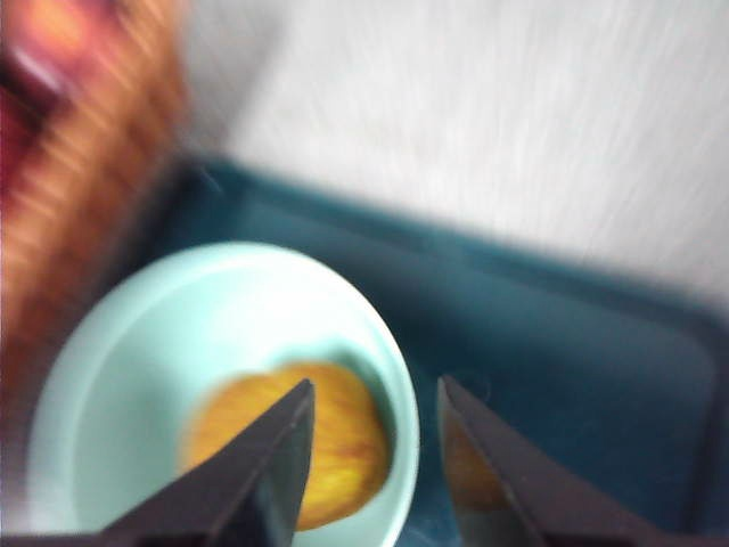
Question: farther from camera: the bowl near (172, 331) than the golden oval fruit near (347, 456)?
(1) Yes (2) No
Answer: (1)

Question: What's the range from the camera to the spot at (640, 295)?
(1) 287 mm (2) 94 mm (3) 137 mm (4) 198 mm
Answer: (4)

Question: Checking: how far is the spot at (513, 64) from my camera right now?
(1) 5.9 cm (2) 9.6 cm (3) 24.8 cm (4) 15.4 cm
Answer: (3)

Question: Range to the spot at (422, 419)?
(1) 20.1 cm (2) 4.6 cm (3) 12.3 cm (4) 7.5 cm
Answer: (1)

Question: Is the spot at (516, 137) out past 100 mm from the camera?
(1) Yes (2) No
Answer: (1)

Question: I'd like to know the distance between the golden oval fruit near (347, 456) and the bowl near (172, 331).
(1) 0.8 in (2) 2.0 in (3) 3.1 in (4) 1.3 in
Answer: (3)

